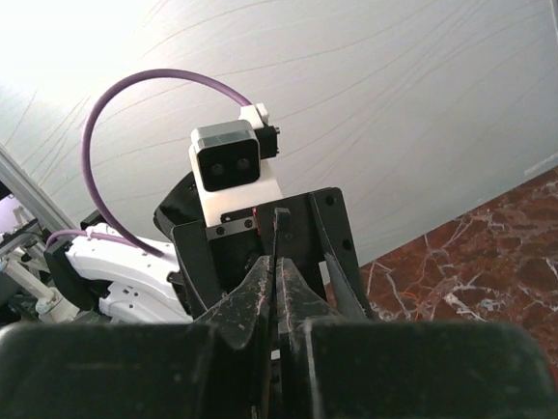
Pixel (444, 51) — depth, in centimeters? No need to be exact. Pixel (444, 51) sits about 70 centimeters away.
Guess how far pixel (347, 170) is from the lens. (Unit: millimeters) Depth: 768 millimeters.
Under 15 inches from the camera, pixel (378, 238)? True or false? False
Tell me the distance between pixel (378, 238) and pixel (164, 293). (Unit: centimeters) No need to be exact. I'd say 55 centimeters.
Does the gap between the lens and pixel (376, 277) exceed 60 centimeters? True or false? True
